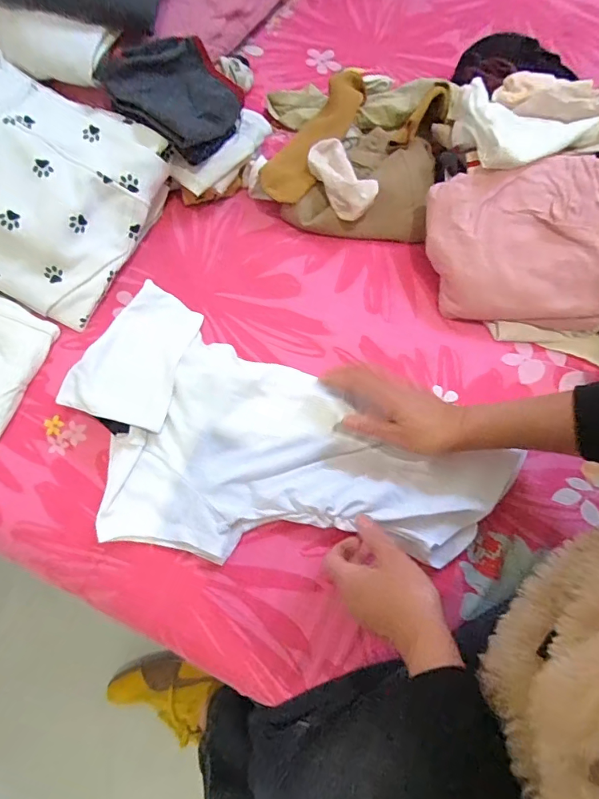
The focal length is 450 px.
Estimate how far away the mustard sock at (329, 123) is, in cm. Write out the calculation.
Edge pixels: (362, 75), (268, 198)
Real span ≈ 22.0 cm
Span in the image = √((362 - 268)² + (198 - 75)²) = 155 px
Distance from the camera = focal length · real span / span in the image = 450 · 22.0 / 155 = 63.9 cm
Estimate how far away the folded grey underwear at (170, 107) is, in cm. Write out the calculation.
Edge pixels: (127, 47), (214, 154)
Real span ≈ 17.6 cm
Span in the image = √((214 - 127)² + (154 - 47)²) = 138 px
Distance from the camera = focal length · real span / span in the image = 450 · 17.6 / 138 = 57.4 cm
